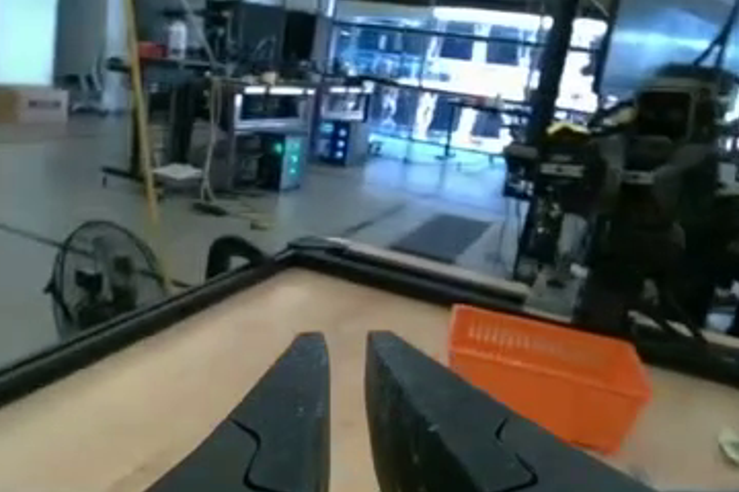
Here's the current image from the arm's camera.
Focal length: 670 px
the orange tray @ (565, 392) up/down from approach axis (gripper frame) (cm; count down as positive): +22.4
the orange tray @ (565, 392) left/right of gripper: right
TCP to the orange tray @ (565, 392) along tool axis (cm): 32.9
